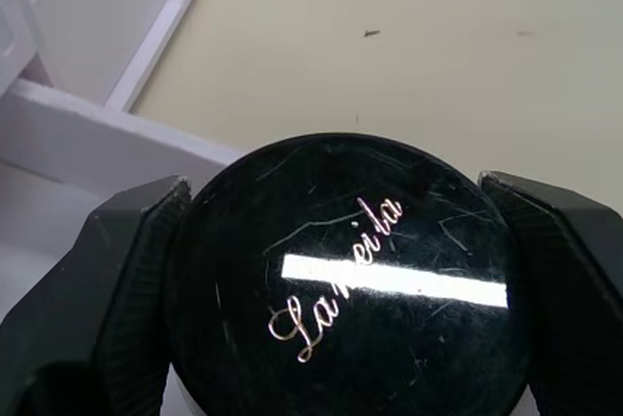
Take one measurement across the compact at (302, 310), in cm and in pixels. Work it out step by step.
True size ≈ 4.6 cm
Endpoints: (166, 323), (521, 291)
Size in pixels = √((521 − 166)² + (323 − 291)²) = 356 px
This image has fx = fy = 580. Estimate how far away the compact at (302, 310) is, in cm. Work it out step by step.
Distance from the camera = focal length × true size ÷ size in pixels = 580 × 4.6 ÷ 356 = 7.5 cm
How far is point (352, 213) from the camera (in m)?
0.08
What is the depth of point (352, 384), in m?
0.07
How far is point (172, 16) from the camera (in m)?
0.22
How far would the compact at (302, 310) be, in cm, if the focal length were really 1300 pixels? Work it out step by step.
Distance from the camera = focal length × true size ÷ size in pixels = 1300 × 4.6 ÷ 356 = 16.8 cm
